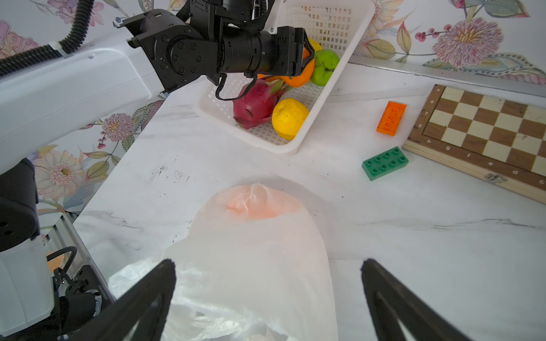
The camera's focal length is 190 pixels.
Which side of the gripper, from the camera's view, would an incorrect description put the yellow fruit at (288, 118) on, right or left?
Left
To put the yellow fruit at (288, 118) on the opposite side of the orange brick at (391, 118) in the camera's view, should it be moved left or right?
Right
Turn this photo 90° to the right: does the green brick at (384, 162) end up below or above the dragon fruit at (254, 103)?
Below
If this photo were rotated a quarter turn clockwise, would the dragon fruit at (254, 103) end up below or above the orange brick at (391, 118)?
Above
